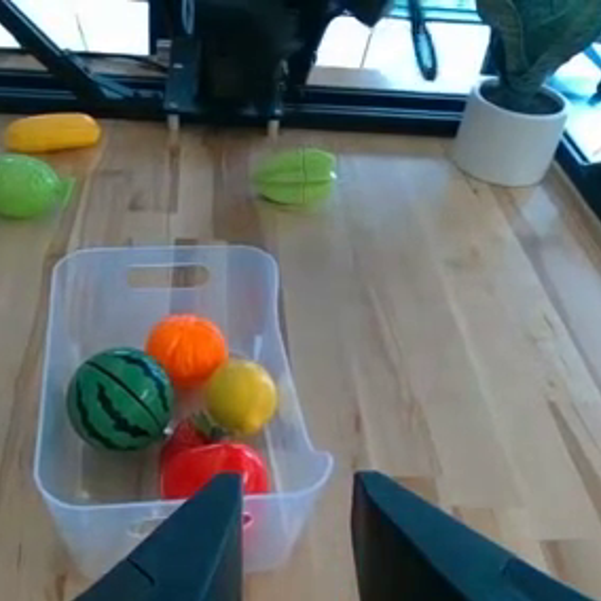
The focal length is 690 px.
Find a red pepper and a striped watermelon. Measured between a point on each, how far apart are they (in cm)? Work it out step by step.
Red pepper: at (212, 453), depth ≈ 37.4 cm
Striped watermelon: at (117, 388), depth ≈ 38.8 cm
Offset across the image ≈ 6.5 cm
Depth offset = 38.8 − 37.4 = 1.4 cm
Straight-line distance = √(offset across the image² + depth offset²) = √(6.5² + 1.4²) = 6.6 cm
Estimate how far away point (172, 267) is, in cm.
46.7
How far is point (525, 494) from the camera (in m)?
0.42
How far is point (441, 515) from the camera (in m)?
0.09
